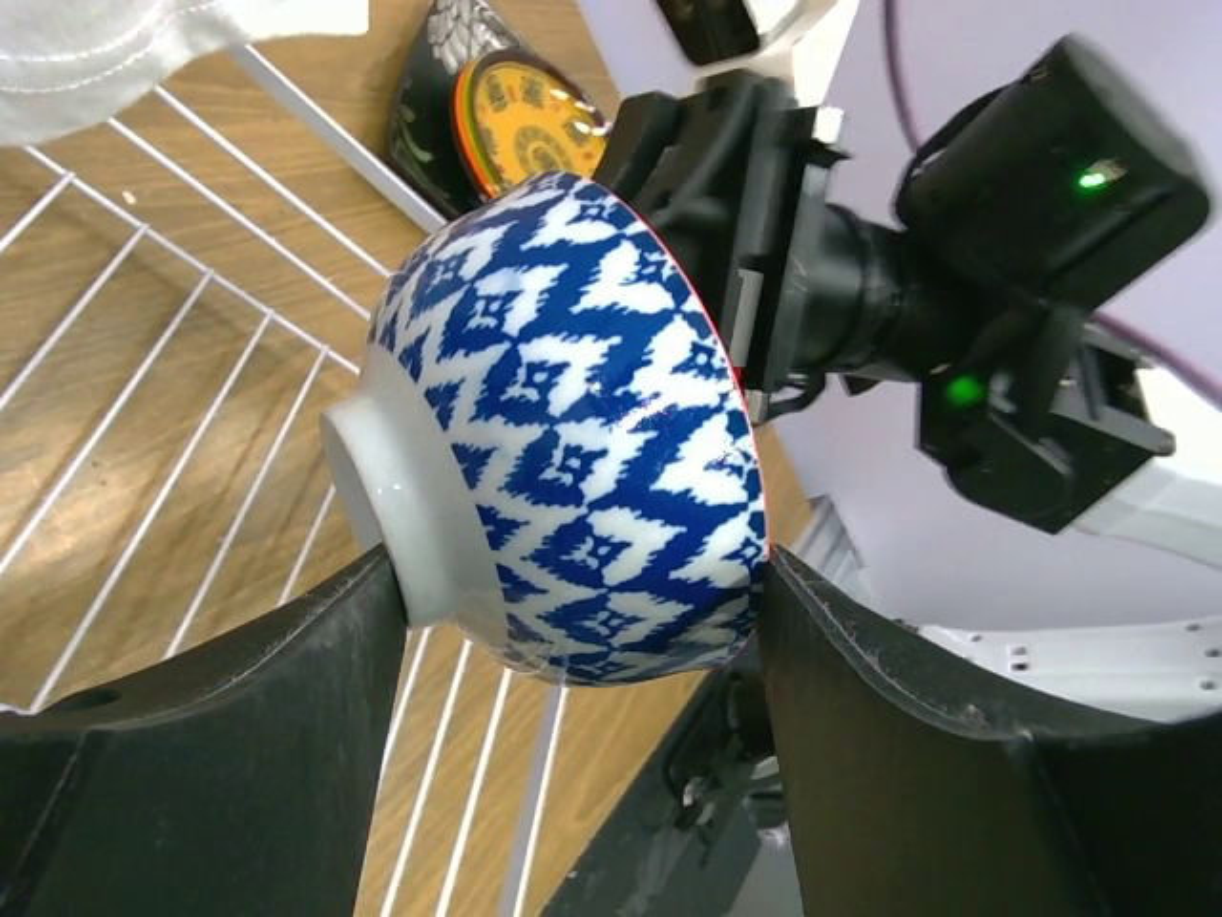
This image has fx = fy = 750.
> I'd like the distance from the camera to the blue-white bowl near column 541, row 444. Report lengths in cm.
~11.9 centimetres.
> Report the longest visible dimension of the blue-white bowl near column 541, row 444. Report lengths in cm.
~9.3 centimetres.
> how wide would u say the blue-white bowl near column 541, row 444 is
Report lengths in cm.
~6.6 centimetres.
